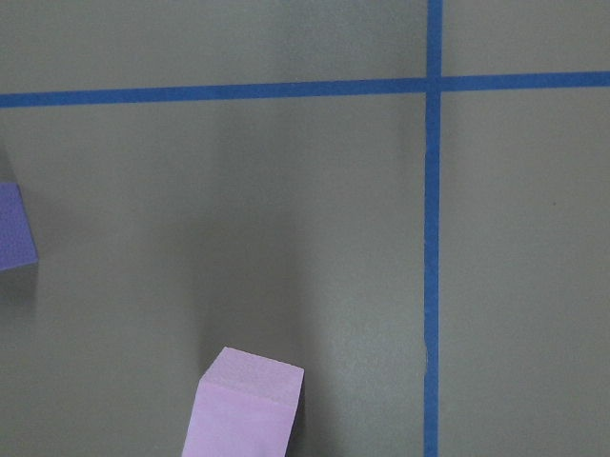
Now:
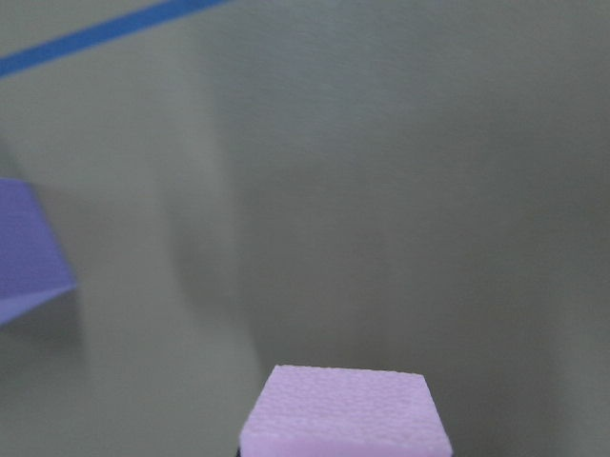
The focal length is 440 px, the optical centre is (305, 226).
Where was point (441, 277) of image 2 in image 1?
[273, 301]
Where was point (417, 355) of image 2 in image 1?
[249, 347]
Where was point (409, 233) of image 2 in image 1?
[258, 270]
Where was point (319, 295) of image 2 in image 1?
[194, 298]
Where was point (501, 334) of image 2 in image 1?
[303, 343]
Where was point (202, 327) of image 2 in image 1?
[111, 305]
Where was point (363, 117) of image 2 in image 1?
[242, 188]
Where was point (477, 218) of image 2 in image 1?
[302, 268]
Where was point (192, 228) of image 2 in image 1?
[114, 238]
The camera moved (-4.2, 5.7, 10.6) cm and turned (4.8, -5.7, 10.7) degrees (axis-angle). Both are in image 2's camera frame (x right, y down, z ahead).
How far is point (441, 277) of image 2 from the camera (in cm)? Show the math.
Match in image 1: (273, 301)
Lens distortion: small
With the camera's turn undone = (273, 301) rotated by (-4.8, 5.7, -10.7) degrees = (335, 340)
Disparity in x = 335 − 441 = -106 px
Pixels from centre = 335 − 305 = 30 px
Depth = (focal length × move right − pixels from centre × move ahead) ÷ disparity = (440 × (-4.2) − 30 × 10.6) ÷ (-106) = (-1848 − 318) ÷ (-106) = -2166 ÷ (-106) = 20.4 cm
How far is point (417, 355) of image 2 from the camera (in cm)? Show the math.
Match in image 1: (249, 347)
Lens distortion: small
With the camera's turn undone = (249, 347) rotated by (-4.8, 5.7, -10.7) degrees = (319, 391)
Disparity in x = 319 − 417 = -98 px
Pixels from centre = 319 − 305 = 14 px
Depth = (focal length × move right − pixels from centre × move ahead) ÷ disparity = (440 × (-4.2) − 14 × 10.6) ÷ (-98) = (-1848 − 148.4) ÷ (-98) = -1996.4 ÷ (-98) = 20.4 cm
